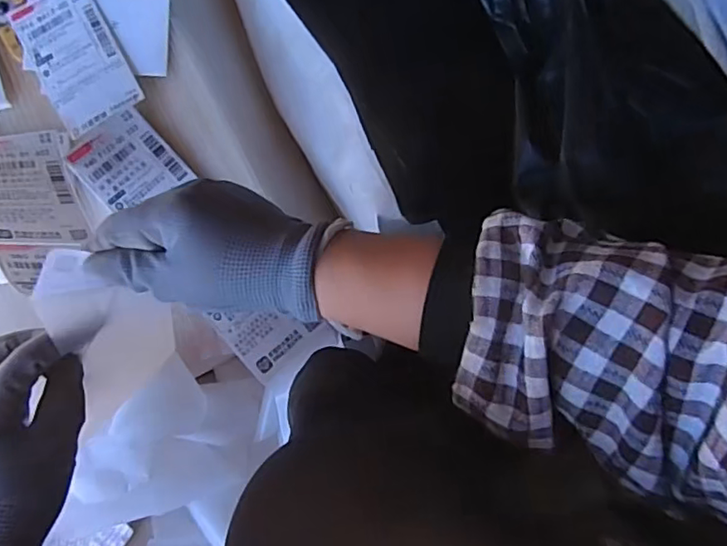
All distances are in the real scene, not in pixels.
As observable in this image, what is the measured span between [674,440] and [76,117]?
486 millimetres

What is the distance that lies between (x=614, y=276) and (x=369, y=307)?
0.108 m

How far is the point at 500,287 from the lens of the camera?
25.6cm

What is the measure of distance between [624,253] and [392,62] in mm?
297

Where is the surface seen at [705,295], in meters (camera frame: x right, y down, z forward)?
(0.129, 0.008, 0.234)

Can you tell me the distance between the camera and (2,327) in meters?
0.514

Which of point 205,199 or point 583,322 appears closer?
point 583,322

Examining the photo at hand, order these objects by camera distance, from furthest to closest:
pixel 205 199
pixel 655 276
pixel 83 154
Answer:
pixel 83 154 → pixel 205 199 → pixel 655 276

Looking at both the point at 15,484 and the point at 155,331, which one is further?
the point at 155,331

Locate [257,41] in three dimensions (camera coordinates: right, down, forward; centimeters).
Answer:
(-10.5, -22.5, 53.9)

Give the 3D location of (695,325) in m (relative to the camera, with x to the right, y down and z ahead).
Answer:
(0.126, 0.019, 0.235)

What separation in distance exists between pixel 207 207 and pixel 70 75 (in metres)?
0.298

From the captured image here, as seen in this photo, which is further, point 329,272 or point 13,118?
point 13,118

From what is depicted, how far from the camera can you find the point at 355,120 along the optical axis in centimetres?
47.1

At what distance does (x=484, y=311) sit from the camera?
0.253 meters

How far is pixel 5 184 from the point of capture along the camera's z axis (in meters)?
0.419

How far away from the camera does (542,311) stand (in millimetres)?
245

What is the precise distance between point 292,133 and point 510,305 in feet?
1.100

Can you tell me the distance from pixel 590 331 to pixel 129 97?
1.373 ft

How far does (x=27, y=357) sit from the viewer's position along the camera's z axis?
301 mm

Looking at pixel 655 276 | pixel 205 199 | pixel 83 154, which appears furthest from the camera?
pixel 83 154

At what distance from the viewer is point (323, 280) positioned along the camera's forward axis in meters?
0.288

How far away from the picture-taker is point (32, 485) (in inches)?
11.76
